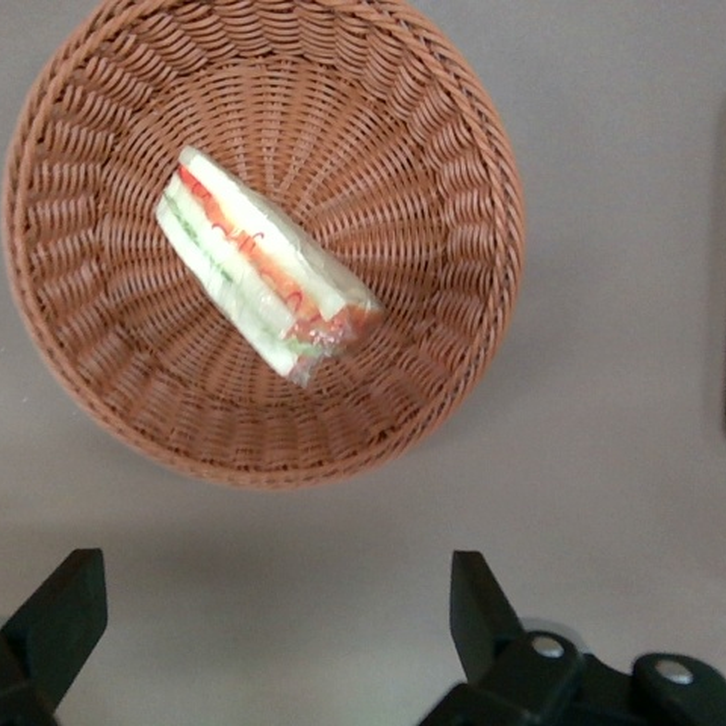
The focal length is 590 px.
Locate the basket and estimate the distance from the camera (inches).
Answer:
(79, 195), 13.8 inches
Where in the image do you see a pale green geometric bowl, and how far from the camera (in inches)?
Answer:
not in frame
